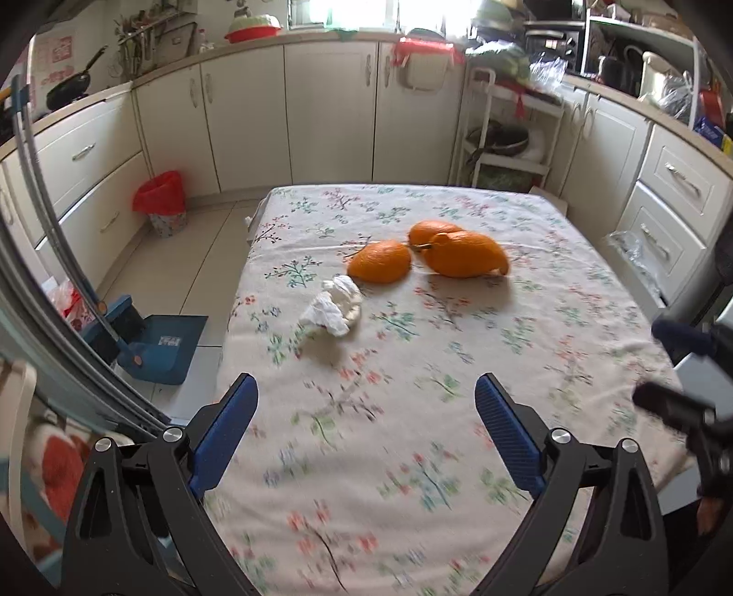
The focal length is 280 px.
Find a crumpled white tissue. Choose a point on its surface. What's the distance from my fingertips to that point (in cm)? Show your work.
Where the fingertips would meet: at (364, 372), depth ≈ 13.1 cm
Crumpled white tissue: at (334, 307), depth ≈ 22.0 cm
Forward = object depth - fingertip depth = 22.0 - 13.1 = 8.9 cm
Right of the fingertips ≈ -2.4 cm
Down from the fingertips ≈ -2.8 cm
Straight-line distance = √(forward² + right² + down²) = √(8.9² + (-2.4)² + (-2.8)²) = 9.6 cm
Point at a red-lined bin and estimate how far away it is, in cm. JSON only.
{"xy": [160, 201], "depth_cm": 91.7}
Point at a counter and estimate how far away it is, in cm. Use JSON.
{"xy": [549, 321], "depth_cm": 24.2}
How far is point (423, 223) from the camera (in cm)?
31.3
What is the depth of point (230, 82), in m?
0.80
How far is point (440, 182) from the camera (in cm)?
125.4
